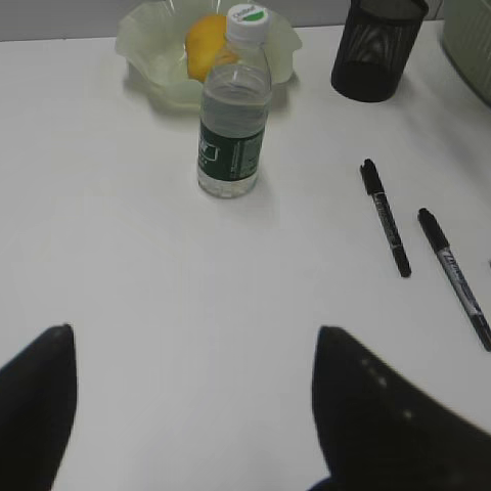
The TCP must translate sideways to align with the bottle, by 39 millimeters to the right.
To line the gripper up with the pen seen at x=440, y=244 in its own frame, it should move 224 millimeters to the right and 100 millimeters down.
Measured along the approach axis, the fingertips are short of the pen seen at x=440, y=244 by 315 millimeters.
